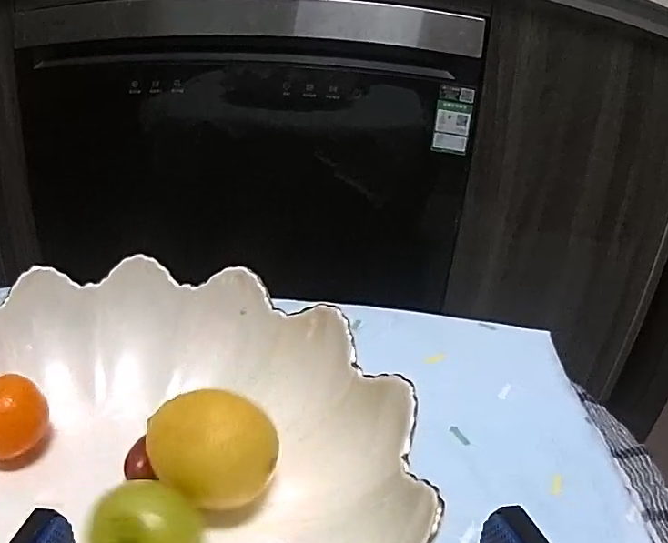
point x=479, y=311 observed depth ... 792 millimeters
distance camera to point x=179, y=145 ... 684 millimeters
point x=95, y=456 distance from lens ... 263 millimeters
